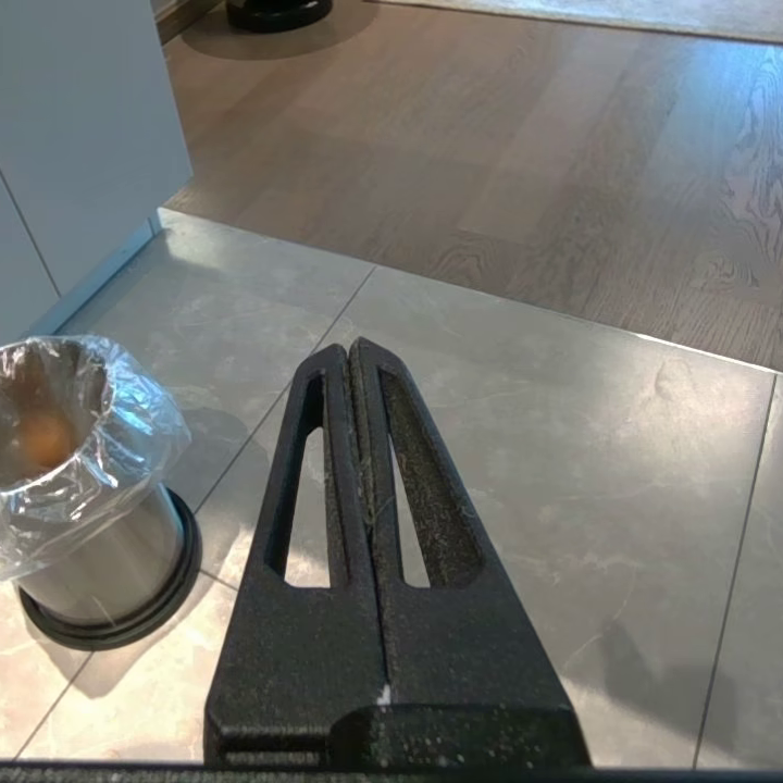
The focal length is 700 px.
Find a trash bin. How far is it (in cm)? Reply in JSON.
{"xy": [46, 442], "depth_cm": 74.9}
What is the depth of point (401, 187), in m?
1.276
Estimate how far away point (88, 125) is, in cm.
96.9
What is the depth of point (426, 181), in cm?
128.2
